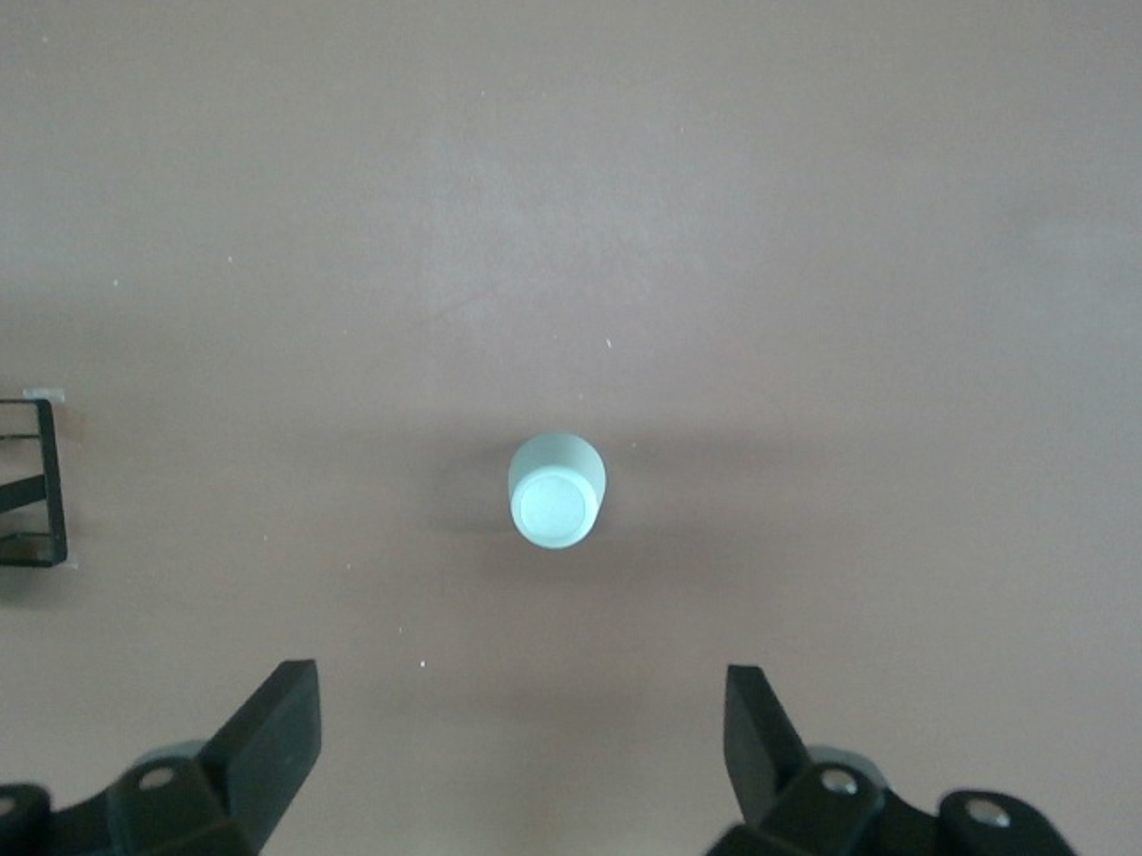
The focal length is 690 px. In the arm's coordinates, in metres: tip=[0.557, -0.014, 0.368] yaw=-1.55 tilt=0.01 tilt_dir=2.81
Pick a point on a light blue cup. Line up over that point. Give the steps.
Light blue cup: at (557, 473)
Going straight down, the gripper lands at: (557, 463)
Offset right in the picture ≈ 0.001 m
Offset up in the picture ≈ -0.005 m
Picture right, in the arm's axes = (cos(yaw), sin(yaw)) = (cos(-1.55), sin(-1.55)) = (0.021, -1.000)
Picture up, in the arm's axes = (-sin(yaw), cos(yaw)) = (1.000, 0.021)
Move = offset right × picture right + offset up × picture up = 0.001 × (0.021, -1.000) + (-0.005) × (1.000, 0.021) = (-0.005, -0.001) m
Goal = tip + move = (0.557, -0.014) + (-0.005, -0.001) = (0.552, -0.015) m
Length of the move = √((-0.005)² + (-0.001)²) = 0.005 m
Already lined up (within 0.02 m)? 0.005 < 0.02, so yes
